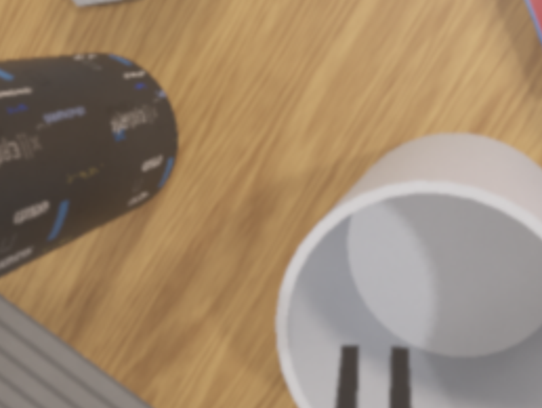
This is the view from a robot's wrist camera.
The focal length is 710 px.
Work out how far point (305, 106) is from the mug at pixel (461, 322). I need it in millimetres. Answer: Just about 100 mm.
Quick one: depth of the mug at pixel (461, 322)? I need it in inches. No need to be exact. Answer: 11 in or so.
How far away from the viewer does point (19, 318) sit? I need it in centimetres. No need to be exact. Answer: Point (19, 318) sits about 123 cm away.
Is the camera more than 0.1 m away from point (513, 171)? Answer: Yes.
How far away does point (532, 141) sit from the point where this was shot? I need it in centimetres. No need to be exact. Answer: I'd say 25 cm.
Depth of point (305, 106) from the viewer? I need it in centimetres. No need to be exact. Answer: Around 27 cm.
